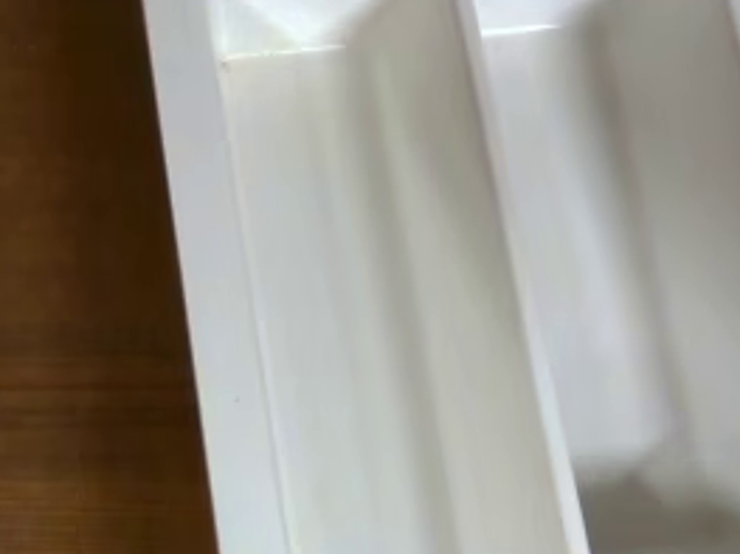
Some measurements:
3D dist the surface at (516, 462) to the surface at (685, 324)	8.4 cm
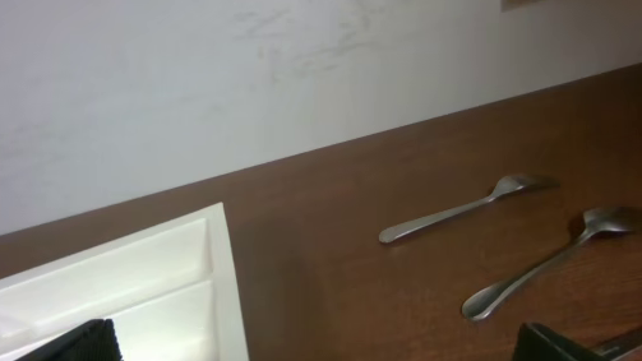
3D dist the surface at (532, 140) to the surface at (523, 97)	14.5 cm
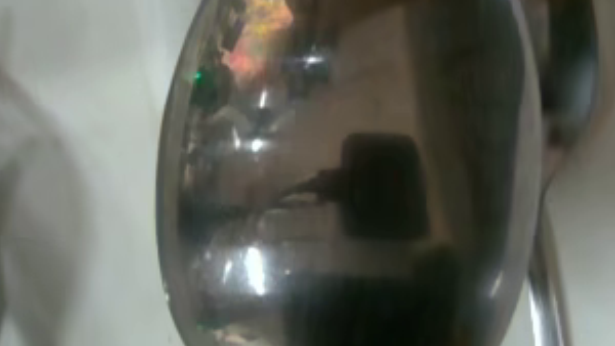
3D dist the surface at (130, 144) to the surface at (236, 197)	6.5 cm
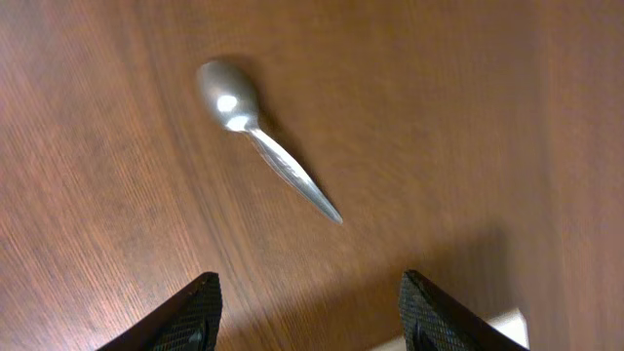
3D dist the surface at (138, 333) to the surface at (606, 292)	40.5 cm
